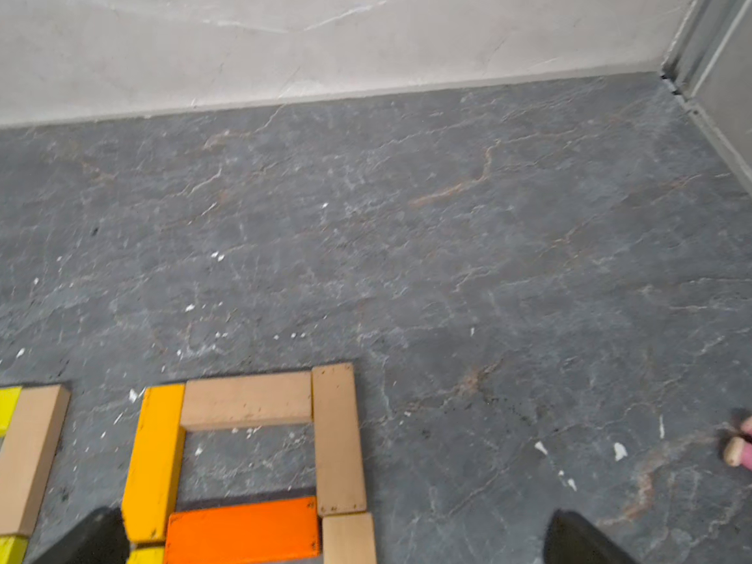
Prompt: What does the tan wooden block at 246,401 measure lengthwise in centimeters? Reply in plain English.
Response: Lengthwise, the tan wooden block at 246,401 comes in at around 8.8 cm.

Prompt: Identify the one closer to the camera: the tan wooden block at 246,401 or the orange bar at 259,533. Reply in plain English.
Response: Of the tan wooden block at 246,401 and the orange bar at 259,533, the lower depth value goes to the orange bar.

